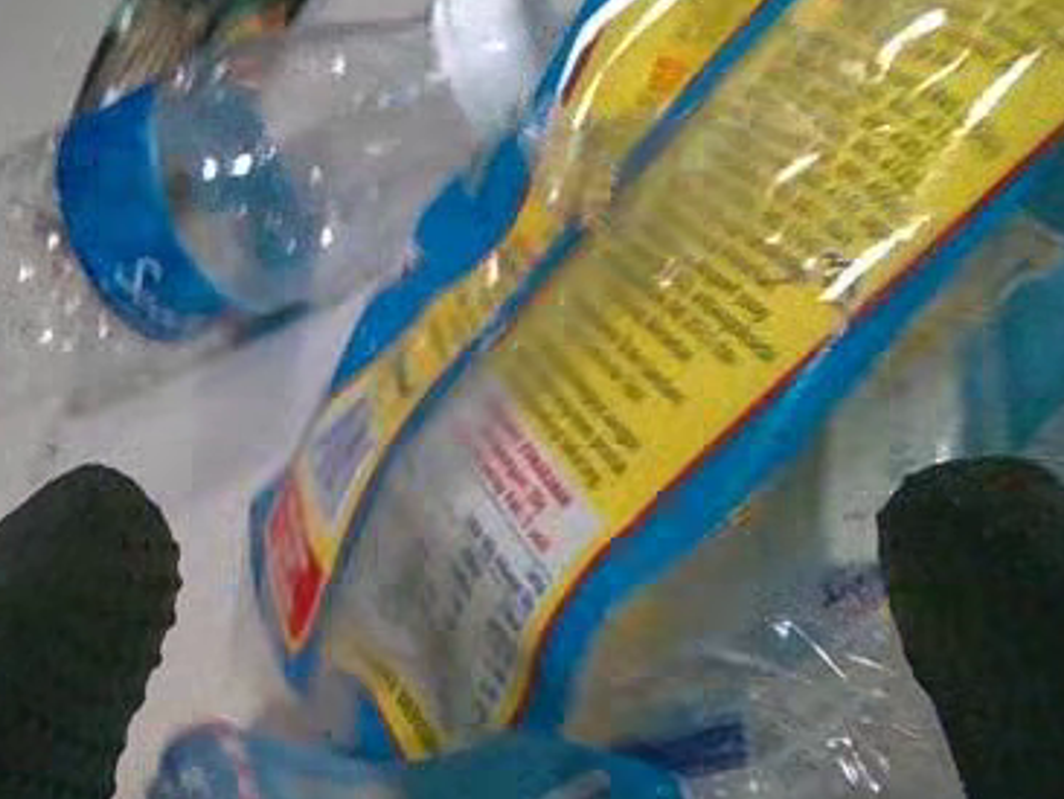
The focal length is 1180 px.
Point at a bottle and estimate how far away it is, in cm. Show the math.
Position in the image: (245, 190)
Endpoints: (169, 79), (273, 319)
Size in the image = √((273 - 169)² + (319 - 79)²) = 262 px
Real size ≈ 4.8 cm
Distance from the camera = focal length × real size / size in the image = 1180 × 4.8 / 262 = 21.6 cm
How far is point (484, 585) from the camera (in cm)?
12.9
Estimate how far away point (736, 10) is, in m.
0.14
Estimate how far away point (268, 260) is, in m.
0.22
